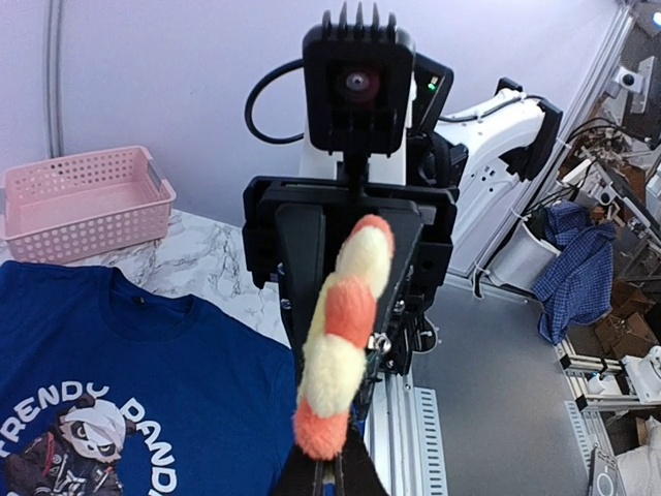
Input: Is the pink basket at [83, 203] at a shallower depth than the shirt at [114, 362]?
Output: No.
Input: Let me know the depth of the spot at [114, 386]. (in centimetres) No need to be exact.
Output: I'd say 35 cm.
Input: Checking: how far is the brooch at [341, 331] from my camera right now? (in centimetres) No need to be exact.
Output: It's about 6 cm away.
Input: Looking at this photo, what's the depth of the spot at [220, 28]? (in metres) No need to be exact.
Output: It's about 0.51 m away.
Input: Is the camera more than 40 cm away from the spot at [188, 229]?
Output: Yes.
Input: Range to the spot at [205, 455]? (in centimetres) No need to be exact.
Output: The spot at [205, 455] sits about 33 cm away.
